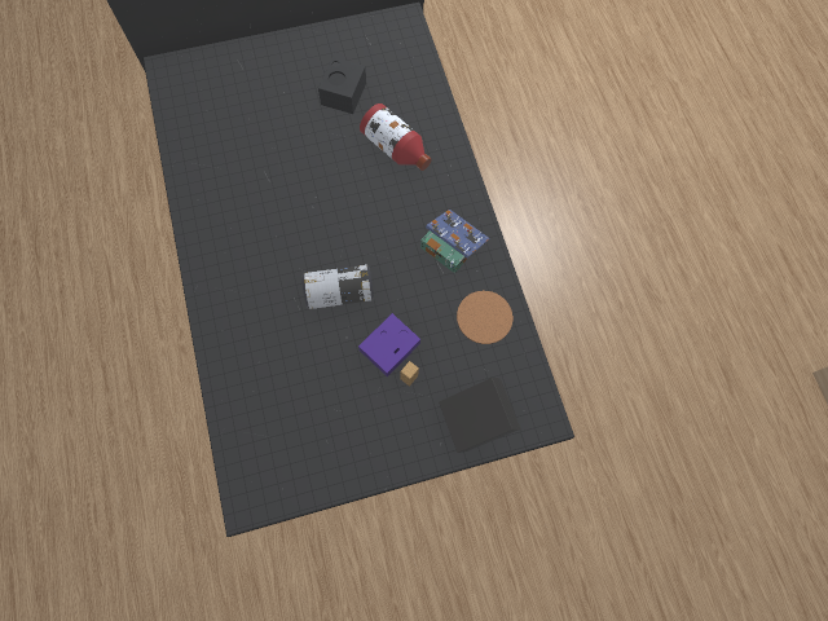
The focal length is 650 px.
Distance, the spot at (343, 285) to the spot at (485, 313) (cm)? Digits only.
27

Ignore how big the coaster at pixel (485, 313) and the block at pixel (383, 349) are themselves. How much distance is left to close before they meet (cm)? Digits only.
8

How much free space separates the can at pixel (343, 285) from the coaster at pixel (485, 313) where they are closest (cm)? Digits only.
16

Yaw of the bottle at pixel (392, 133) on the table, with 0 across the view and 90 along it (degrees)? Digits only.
44

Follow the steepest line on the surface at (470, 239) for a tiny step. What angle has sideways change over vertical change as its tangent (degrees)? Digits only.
59

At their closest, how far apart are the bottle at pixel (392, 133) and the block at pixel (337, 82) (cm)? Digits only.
5

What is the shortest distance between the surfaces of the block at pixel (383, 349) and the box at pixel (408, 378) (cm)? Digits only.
2

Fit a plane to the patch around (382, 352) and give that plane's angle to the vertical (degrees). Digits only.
90

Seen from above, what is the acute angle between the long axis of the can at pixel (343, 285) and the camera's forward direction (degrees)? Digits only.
77

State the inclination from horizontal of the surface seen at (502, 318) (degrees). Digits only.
0

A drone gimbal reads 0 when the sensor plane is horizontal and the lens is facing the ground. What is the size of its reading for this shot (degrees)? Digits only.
20

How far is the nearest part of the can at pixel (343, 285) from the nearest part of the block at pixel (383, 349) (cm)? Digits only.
4

